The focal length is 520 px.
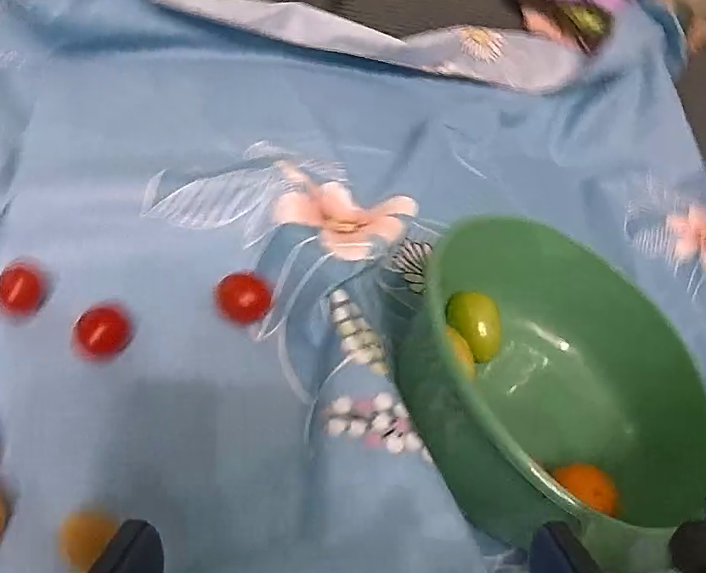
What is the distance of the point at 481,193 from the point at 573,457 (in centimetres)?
27.2

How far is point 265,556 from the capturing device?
0.627 ft

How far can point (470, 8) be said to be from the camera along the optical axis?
0.60 meters

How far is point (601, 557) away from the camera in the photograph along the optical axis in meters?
0.17

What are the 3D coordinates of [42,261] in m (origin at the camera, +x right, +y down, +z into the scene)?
(-0.167, -0.021, 0.248)

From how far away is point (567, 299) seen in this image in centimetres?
33.6

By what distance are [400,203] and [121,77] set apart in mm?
280

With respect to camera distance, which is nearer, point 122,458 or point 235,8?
point 122,458

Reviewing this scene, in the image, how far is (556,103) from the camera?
634 mm

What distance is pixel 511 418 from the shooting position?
29.6 centimetres

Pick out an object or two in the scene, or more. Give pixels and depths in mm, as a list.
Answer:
- yellow fruit [86,536]: 155 mm
- sheet [182,131]: 376 mm

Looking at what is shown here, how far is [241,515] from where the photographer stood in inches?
7.92

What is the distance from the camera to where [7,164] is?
0.868 feet

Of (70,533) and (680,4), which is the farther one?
(680,4)

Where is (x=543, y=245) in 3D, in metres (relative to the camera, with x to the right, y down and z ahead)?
(0.122, -0.030, 0.322)

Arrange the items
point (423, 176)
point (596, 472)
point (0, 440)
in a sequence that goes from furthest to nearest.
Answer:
point (423, 176) → point (596, 472) → point (0, 440)

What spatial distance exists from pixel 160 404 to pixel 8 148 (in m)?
0.21

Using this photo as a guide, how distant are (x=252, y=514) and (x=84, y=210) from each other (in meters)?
0.19
